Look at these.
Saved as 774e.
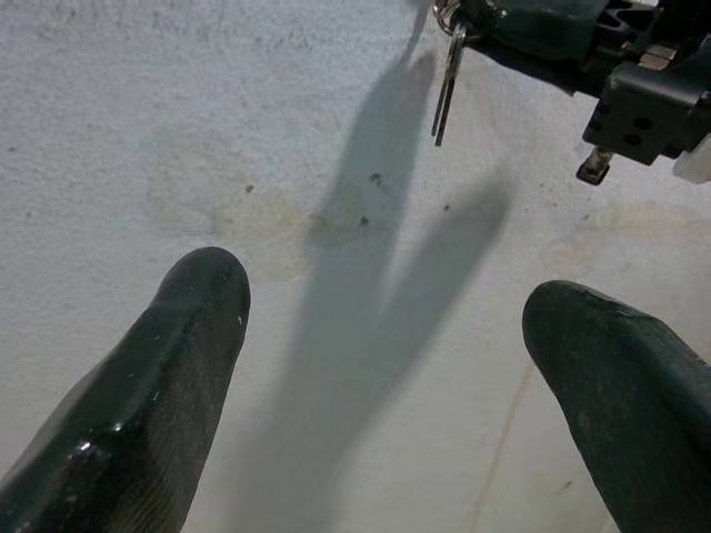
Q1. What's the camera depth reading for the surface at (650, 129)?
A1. 6.1 in.

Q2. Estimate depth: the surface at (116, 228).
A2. 8.2 in.

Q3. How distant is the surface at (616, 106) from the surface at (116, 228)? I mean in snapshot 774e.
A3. 8.3 in.

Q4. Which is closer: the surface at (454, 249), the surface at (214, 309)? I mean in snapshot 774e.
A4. The surface at (214, 309).

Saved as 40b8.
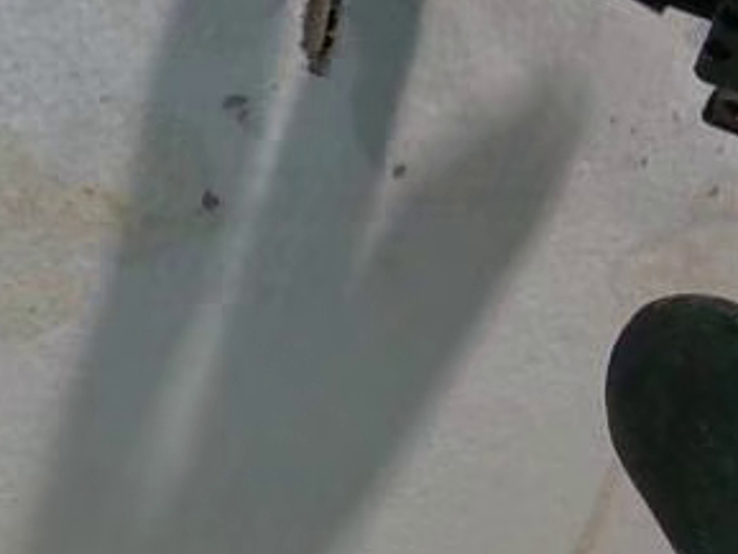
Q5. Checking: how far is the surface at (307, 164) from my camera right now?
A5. 10.1 in.

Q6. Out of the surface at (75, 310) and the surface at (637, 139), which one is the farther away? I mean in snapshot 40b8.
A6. The surface at (637, 139).

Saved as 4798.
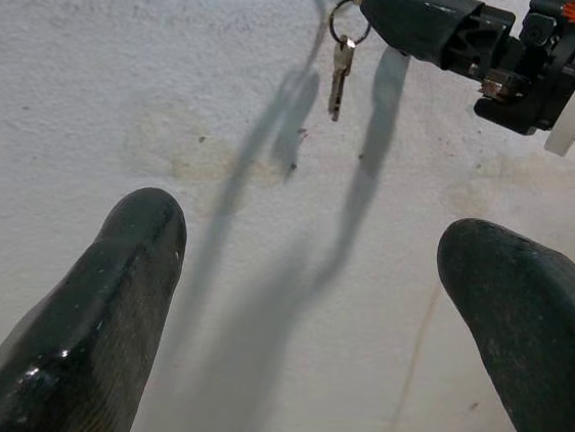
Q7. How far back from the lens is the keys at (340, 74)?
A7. 10.3 in.

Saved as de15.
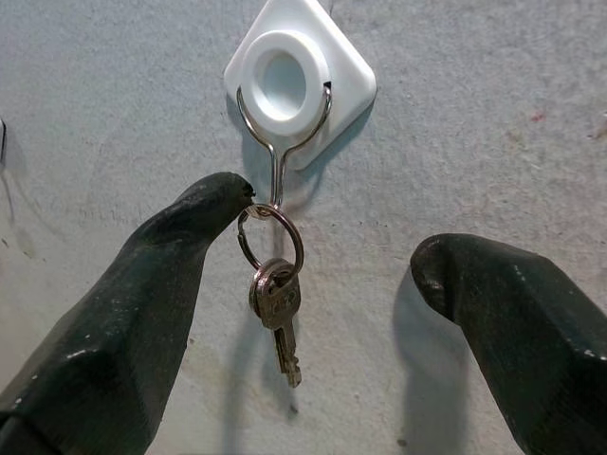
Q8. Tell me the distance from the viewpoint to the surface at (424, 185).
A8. 4.9 in.

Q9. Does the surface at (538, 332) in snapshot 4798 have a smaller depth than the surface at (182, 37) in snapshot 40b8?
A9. Yes.

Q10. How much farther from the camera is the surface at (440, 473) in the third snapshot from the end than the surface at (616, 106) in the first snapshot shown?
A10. 7.2 in.

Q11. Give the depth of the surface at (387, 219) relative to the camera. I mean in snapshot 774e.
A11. 10.1 in.

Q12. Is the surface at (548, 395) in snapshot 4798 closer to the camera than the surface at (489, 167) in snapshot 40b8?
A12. Yes.

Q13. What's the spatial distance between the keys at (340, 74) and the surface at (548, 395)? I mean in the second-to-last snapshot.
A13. 8.9 in.

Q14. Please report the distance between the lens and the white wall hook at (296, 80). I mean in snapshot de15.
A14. 5.1 in.

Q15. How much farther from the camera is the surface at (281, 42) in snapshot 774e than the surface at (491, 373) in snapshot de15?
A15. 4.6 in.

